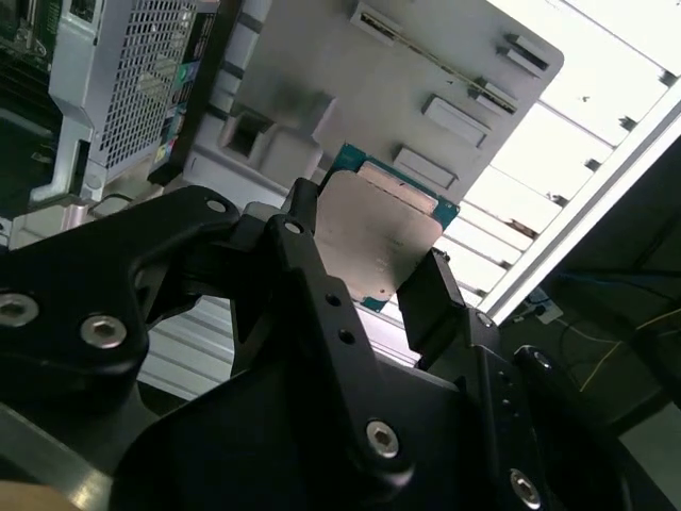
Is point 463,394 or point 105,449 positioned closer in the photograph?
point 105,449

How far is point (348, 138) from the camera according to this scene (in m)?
0.365

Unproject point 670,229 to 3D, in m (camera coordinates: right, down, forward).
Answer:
(0.958, -0.066, 1.201)

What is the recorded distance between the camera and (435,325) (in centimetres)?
13.0

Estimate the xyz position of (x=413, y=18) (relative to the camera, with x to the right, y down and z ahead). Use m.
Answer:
(0.056, -0.176, 0.315)

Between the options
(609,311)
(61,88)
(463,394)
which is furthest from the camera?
(609,311)

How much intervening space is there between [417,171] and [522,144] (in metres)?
0.094

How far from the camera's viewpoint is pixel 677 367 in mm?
1459

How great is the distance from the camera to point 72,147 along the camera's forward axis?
23.1 centimetres

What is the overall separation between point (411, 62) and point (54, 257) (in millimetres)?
319

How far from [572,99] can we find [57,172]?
37.6cm

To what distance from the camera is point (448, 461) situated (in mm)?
74

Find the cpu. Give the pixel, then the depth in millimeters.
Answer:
(374, 229), 143 millimeters

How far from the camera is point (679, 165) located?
3.670ft

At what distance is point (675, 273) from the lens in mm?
1235

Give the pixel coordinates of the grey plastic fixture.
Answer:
[426,65]

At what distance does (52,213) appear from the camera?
0.787ft

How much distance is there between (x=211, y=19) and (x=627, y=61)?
12.65 inches

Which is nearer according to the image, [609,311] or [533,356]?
[533,356]
